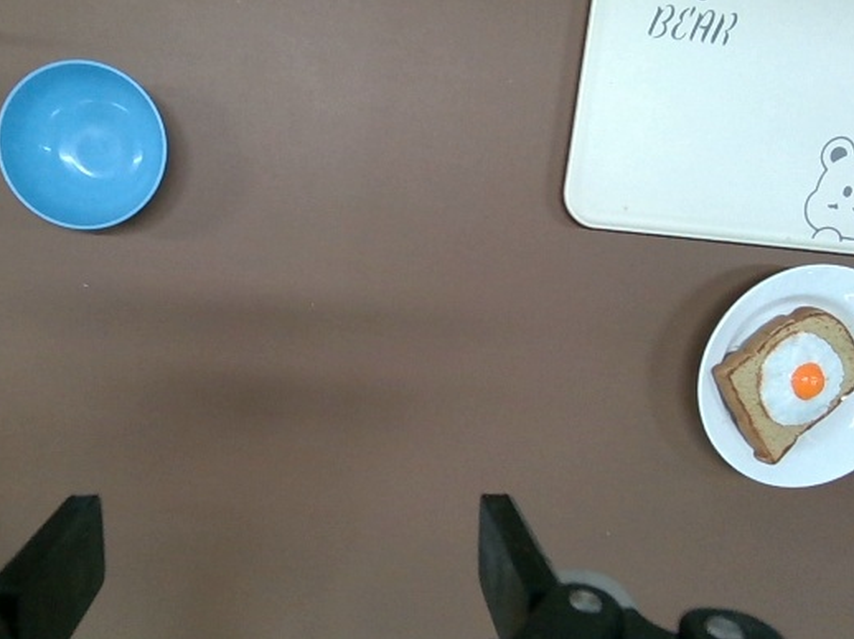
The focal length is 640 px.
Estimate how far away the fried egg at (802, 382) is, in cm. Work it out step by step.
Actual size ≈ 8.8 cm
Edges: (802, 333), (802, 424)
Apparent size = 424 - 333 = 91 px
Depth = focal length × actual size / apparent size = 640 × 8.8 / 91 = 61.9 cm
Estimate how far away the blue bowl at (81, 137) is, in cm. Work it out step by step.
Actual size ≈ 13.7 cm
Edges: (81, 60), (81, 228)
Apparent size = 228 - 60 = 168 px
Depth = focal length × actual size / apparent size = 640 × 13.7 / 168 = 52.2 cm
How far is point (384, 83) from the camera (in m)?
0.57
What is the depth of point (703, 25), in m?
0.58
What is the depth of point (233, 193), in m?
0.58
